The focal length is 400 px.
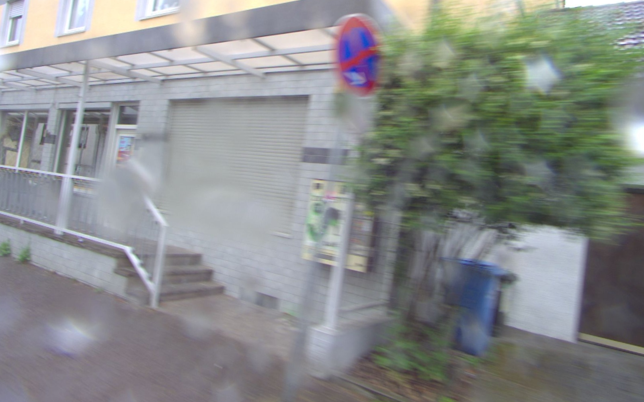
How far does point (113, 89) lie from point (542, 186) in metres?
8.32

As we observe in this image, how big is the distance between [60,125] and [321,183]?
301 inches

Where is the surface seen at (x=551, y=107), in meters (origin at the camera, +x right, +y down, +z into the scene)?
(1.47, -0.57, 2.56)

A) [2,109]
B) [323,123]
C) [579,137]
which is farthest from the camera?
[2,109]

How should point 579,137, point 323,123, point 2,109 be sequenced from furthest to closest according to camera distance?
point 2,109, point 323,123, point 579,137

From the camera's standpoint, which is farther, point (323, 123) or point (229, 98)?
point (229, 98)

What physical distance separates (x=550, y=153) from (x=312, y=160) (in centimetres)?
336

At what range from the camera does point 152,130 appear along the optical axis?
7.45 m

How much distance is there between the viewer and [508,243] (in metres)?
3.31

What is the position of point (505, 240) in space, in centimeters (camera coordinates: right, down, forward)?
(157, 32, 339)

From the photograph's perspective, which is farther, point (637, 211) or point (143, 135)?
point (143, 135)

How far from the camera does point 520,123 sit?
2665 millimetres

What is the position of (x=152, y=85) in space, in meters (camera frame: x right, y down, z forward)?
(-3.22, -2.12, 7.58)

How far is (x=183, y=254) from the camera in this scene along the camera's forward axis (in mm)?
6326

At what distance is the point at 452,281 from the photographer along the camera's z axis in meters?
3.92

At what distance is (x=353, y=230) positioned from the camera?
3743 mm

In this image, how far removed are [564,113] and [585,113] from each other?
0.71ft

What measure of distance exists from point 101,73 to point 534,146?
289 inches

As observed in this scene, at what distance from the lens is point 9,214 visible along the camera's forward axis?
23.3 feet

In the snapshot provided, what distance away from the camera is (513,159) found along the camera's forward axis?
271 cm

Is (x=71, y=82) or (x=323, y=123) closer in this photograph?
(x=323, y=123)

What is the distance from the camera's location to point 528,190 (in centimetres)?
266

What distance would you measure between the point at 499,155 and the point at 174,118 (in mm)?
6154
